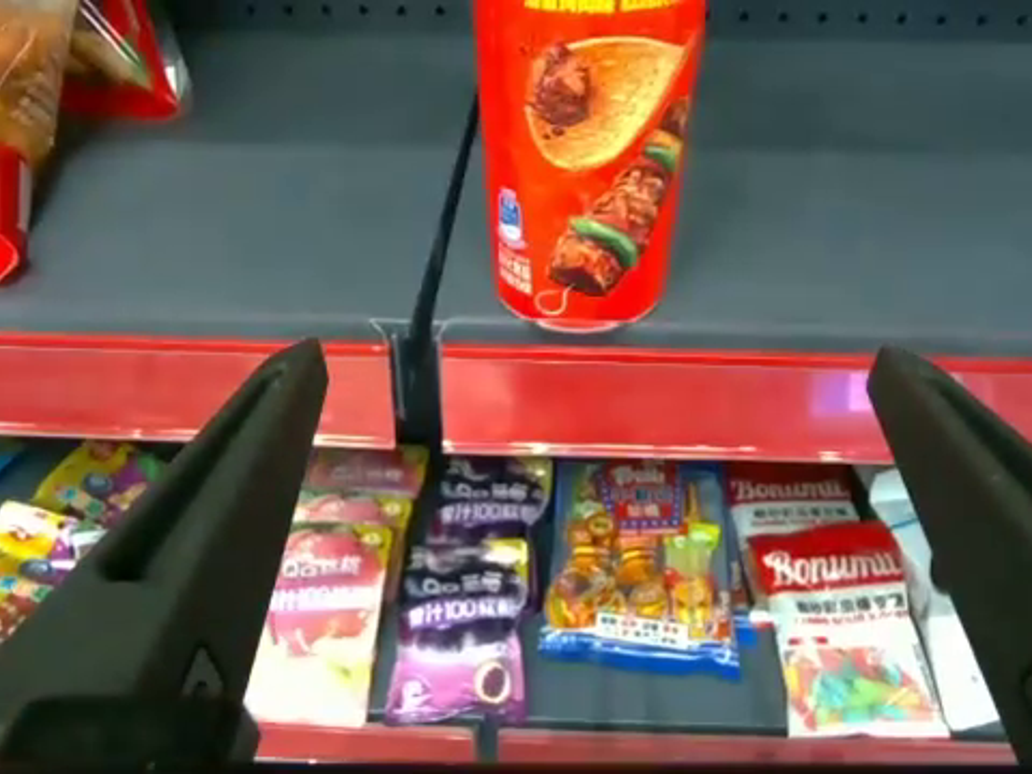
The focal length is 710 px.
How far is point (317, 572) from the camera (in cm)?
59.3
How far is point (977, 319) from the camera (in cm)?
25.8
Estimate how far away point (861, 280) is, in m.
0.275
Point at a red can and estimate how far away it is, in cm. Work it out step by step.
Pixel: (594, 151)
Edge pixels: (484, 166), (682, 166)
Apparent span = 682 - 484 = 198 px
True span: about 6.2 cm
Depth = focal length * true span / apparent span = 710 * 6.2 / 198 = 22.2 cm
